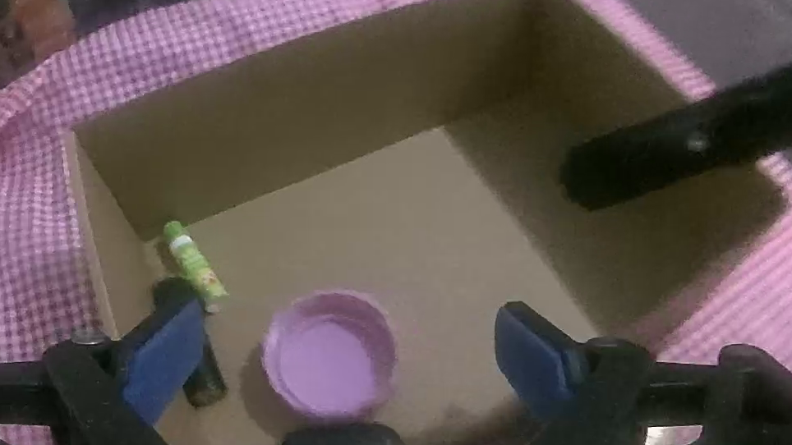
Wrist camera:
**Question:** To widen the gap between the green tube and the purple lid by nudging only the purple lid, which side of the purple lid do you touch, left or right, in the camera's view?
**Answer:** left

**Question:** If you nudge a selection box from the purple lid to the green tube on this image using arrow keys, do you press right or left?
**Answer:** left

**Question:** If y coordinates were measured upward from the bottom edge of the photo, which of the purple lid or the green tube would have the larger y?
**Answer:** the green tube

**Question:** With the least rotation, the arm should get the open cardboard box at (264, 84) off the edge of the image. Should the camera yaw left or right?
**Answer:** right

